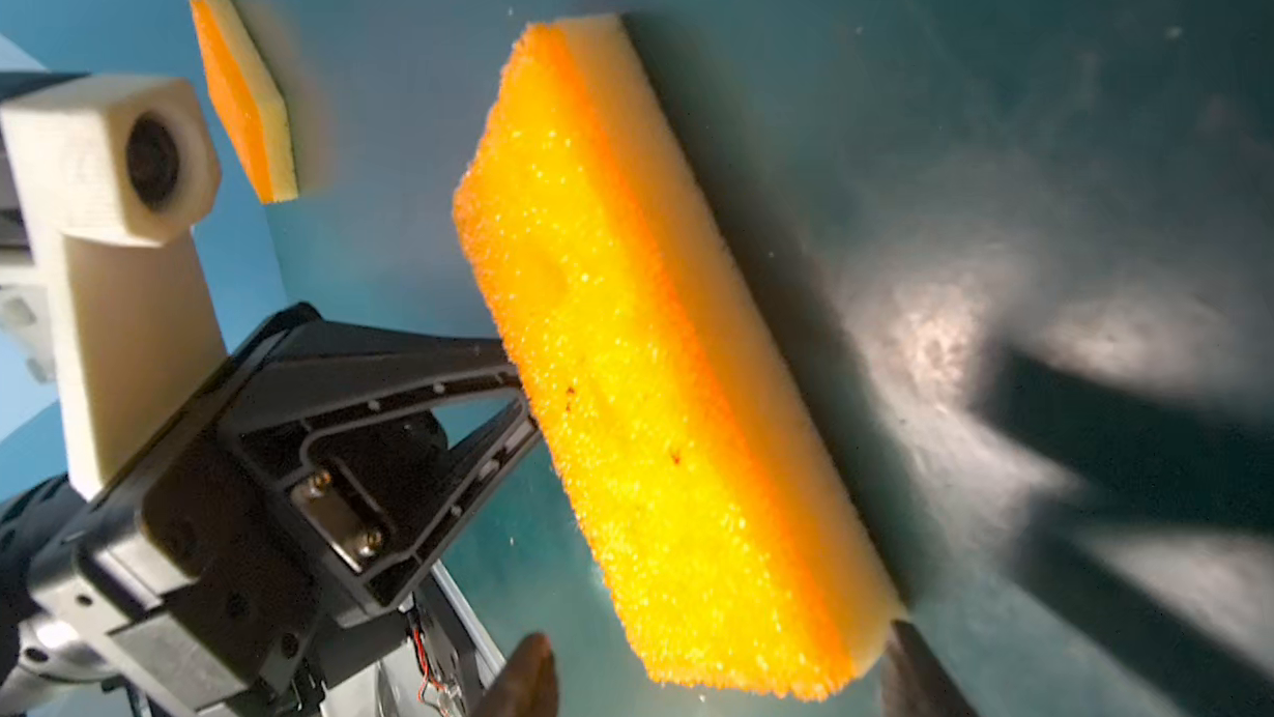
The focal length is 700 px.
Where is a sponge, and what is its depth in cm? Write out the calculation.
Position in the image: (749, 586)
Endpoints: (502, 78), (800, 696)
Span in pixels = √((800 − 502)² + (696 − 78)²) = 686 px
Real span ≈ 11.6 cm
Distance = focal length × real span / span in pixels = 700 × 11.6 / 686 = 11.8 cm
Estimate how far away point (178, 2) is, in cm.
55.1
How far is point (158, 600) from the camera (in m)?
0.149
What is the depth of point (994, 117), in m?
0.085
